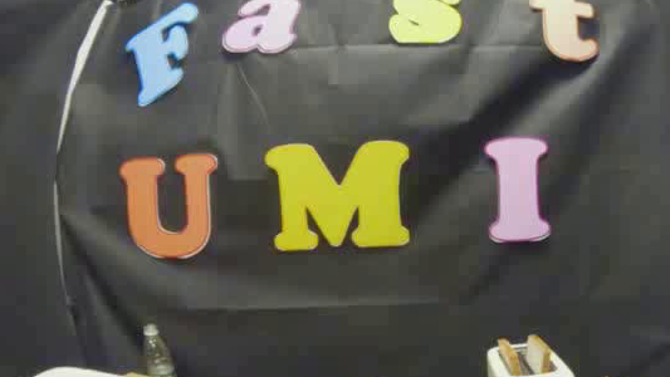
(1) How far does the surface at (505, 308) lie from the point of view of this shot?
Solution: 92.7cm
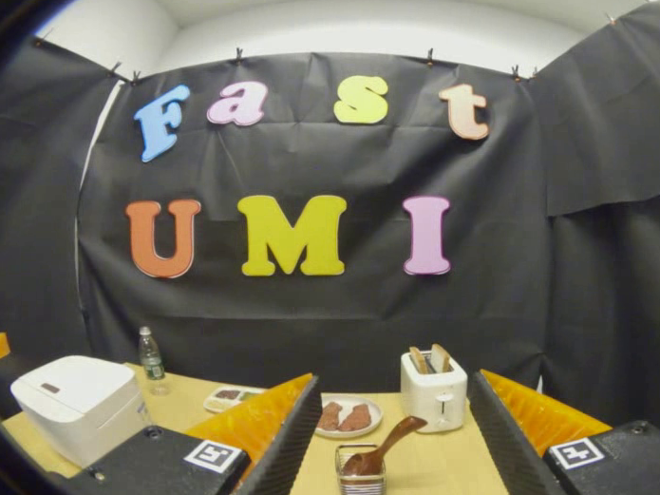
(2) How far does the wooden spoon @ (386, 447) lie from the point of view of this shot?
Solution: 36.2cm
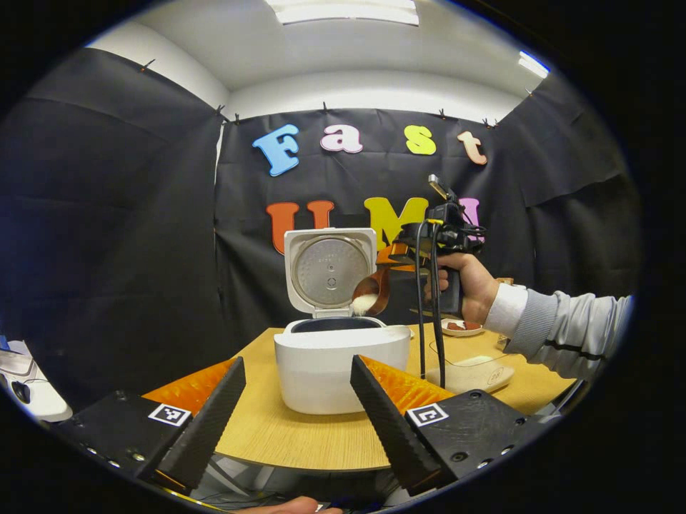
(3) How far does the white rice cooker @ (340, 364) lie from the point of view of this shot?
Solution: 29.2cm
